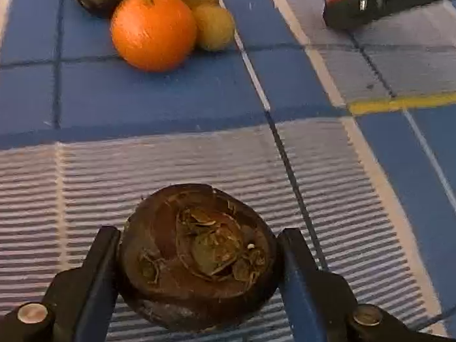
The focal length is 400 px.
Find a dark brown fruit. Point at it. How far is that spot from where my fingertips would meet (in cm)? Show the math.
Where the fingertips would meet: pixel (197, 235), depth ≈ 13.1 cm
Dark brown fruit: pixel (198, 257), depth ≈ 9.7 cm
Ahead = object depth − fingertip depth = 9.7 − 13.1 = -3.4 cm
Right of the fingertips ≈ 0.0 cm
Down from the fingertips ≈ -0.3 cm
Total distance = √(ahead² + right² + down²) = √((-3.4)² + 0.0² + (-0.3)²) = 3.4 cm
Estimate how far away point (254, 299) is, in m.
0.096
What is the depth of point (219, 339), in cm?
11.9
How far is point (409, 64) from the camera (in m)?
0.223
